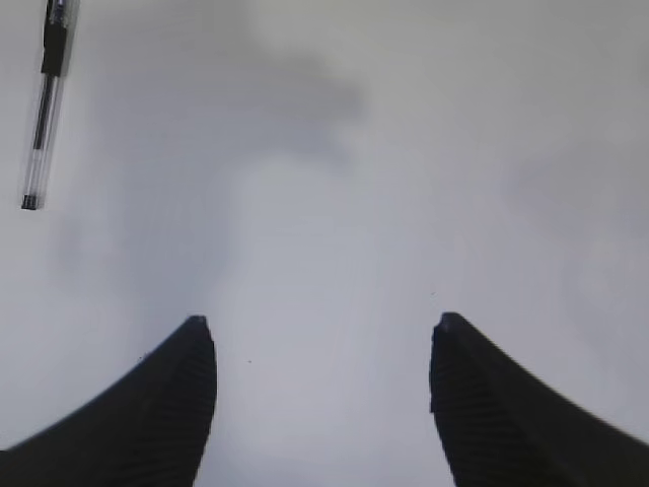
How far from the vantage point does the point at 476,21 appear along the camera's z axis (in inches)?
13.34

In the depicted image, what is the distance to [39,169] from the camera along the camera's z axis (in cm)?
30.9

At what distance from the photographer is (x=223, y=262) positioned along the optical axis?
1.061 ft

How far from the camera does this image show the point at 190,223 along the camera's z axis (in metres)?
0.320

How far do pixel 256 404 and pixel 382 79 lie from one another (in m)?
0.231

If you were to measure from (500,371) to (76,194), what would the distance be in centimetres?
29.4

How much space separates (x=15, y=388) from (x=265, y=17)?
0.921 ft

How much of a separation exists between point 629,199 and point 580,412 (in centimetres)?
32.9

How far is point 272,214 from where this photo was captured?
32.6 centimetres

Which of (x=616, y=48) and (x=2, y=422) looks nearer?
(x=2, y=422)

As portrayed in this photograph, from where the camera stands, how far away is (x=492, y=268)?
0.344m

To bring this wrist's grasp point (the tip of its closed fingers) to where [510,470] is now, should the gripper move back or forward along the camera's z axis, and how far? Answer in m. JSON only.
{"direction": "back", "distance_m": 0.044}

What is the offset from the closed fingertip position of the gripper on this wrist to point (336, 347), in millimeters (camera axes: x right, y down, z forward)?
(8, 57, 212)

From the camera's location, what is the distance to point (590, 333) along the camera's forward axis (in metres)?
0.353

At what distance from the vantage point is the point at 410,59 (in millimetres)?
334

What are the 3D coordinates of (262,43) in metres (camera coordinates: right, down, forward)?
(-0.042, -0.117, 0.323)

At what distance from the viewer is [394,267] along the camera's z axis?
33.6cm

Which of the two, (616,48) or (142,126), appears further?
(616,48)

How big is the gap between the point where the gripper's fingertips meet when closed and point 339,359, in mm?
222

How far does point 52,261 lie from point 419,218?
0.236 meters

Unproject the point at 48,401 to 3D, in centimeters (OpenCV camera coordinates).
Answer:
(-17.4, 11.1, 31.3)

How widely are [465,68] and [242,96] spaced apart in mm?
151

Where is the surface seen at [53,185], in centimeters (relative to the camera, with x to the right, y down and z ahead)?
(-16.9, -2.4, 31.1)

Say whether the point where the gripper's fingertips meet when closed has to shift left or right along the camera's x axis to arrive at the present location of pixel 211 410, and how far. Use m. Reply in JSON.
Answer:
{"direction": "left", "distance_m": 0.024}
